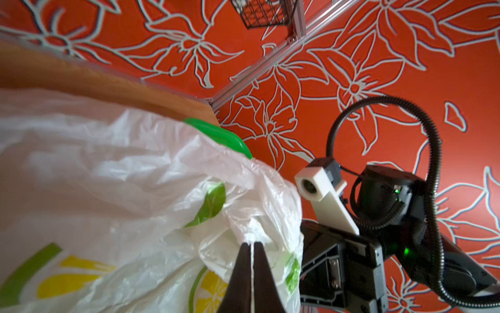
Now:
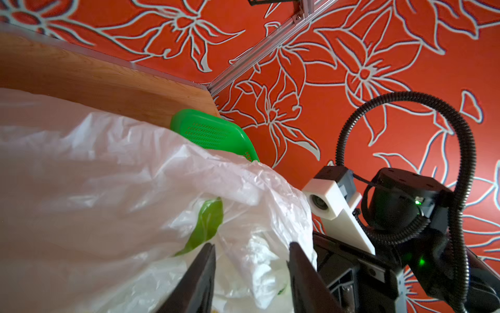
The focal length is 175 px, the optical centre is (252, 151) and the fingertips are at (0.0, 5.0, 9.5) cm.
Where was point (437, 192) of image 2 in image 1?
[412, 181]
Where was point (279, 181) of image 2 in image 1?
[273, 174]
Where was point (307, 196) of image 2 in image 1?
[299, 183]
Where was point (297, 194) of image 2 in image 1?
[288, 186]
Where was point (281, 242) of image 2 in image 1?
[273, 225]
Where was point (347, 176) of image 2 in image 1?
[333, 164]
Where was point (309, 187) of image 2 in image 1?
[301, 173]
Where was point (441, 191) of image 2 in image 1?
[416, 181]
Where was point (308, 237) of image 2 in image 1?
[294, 220]
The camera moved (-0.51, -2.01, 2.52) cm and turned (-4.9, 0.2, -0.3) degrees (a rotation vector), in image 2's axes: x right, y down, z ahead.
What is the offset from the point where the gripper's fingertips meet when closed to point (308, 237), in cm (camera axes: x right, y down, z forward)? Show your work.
Same point in image 1: (294, 220)
Lens distortion: small
Without the rotation = (294, 220) rotated by (4.9, -0.2, 0.3) degrees = (292, 203)
Shift in y = 203 - 237 = -34 px
Pixels from centre = 203 - 151 = 52 px
Depth = (focal length * move down - pixels from centre * move ahead) / shift = (175 * (-2.01) - 52 * 2.52) / (-34) = (-351.75 - 131.04) / (-34) = -482.79 / (-34) = 14.2 cm
Right of the camera: about 4.5 cm
Down from the camera: about 6.5 cm
From the fingertips = (right, down, depth) - fingertips = (4.5, 6.5, 14.2) - (0.0, 5.0, 9.5) = (4.5, 1.5, 4.7) cm
Between the fingers? no
